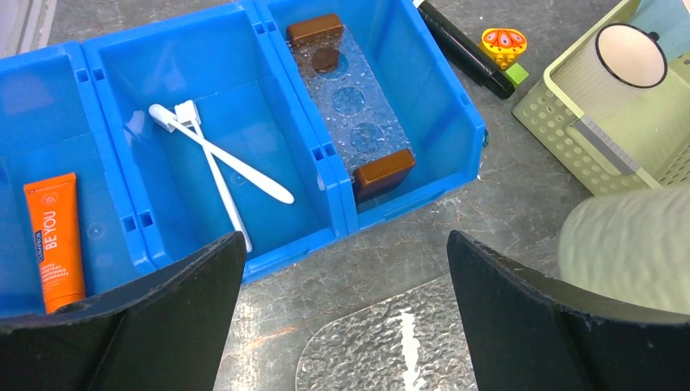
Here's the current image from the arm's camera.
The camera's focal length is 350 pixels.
> What's the camera's distance to the orange tube at pixel (55, 241) in m? A rough figure will do.
About 0.33 m from the camera.
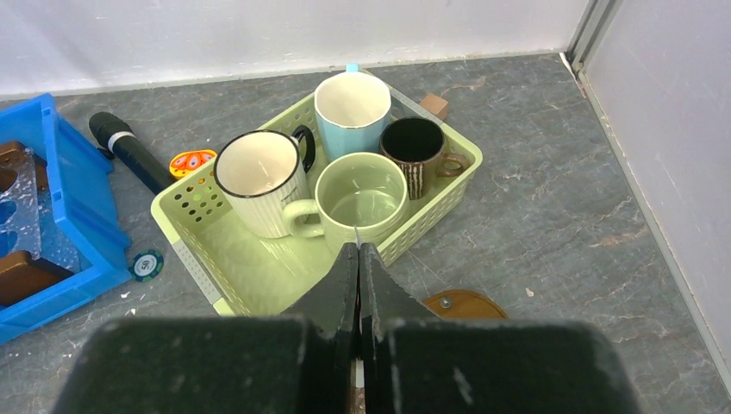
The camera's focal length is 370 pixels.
> What's the camera's distance to point (518, 103) in m? A rough figure will do.
About 0.53 m from the camera.
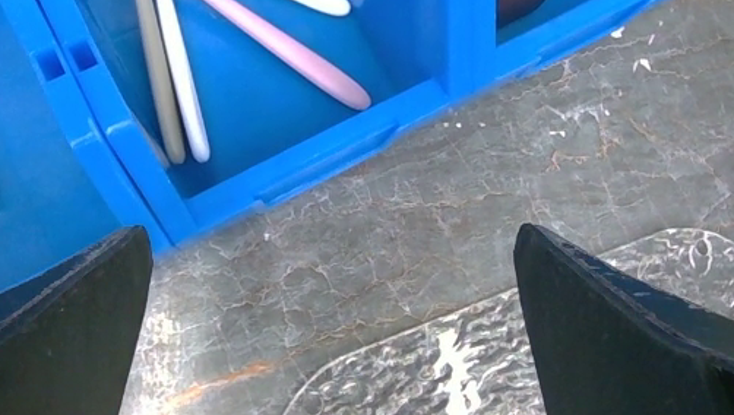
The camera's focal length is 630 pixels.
> What's the camera's distance to the blue bin at pixel (94, 97) in m? A rough figure will do.
About 0.21 m from the camera.
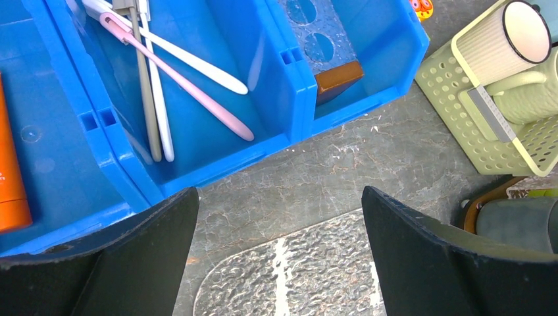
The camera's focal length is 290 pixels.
> What's the camera's distance to point (371, 223) in m? A rough figure will do.
About 0.13 m from the camera.
